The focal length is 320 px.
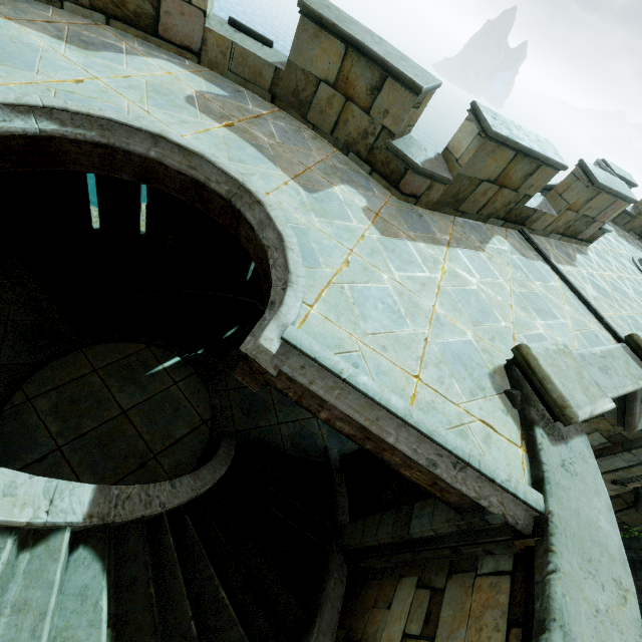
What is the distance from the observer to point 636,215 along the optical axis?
13.0m

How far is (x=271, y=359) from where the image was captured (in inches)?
103

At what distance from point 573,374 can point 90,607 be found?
4862 mm

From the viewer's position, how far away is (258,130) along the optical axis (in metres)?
4.82

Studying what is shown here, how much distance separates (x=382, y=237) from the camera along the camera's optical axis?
447 cm

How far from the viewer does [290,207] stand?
3.95 m

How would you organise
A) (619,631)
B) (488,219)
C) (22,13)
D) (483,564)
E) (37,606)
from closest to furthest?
(37,606) < (619,631) < (483,564) < (22,13) < (488,219)

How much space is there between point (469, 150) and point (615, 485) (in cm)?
1130

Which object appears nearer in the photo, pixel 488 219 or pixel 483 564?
pixel 483 564

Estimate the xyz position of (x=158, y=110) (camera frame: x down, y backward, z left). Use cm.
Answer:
(-262, -400, 202)

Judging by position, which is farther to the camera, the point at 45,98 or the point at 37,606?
the point at 45,98

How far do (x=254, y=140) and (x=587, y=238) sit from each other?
909 cm

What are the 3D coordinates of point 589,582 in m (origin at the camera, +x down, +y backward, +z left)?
(1.94, -2.39, -2.00)

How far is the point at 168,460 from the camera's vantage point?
225 inches

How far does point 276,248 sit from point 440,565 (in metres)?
3.86

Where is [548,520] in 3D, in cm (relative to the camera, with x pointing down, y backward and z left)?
(162, -261, -184)

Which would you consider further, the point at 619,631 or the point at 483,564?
the point at 483,564

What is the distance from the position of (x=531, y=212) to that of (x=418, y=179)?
10.8 feet

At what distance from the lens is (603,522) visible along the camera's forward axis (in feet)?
9.23

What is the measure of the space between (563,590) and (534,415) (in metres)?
1.47

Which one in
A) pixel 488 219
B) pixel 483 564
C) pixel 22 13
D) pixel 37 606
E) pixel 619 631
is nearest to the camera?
pixel 37 606

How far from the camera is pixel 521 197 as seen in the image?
6289mm

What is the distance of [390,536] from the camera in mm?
3822
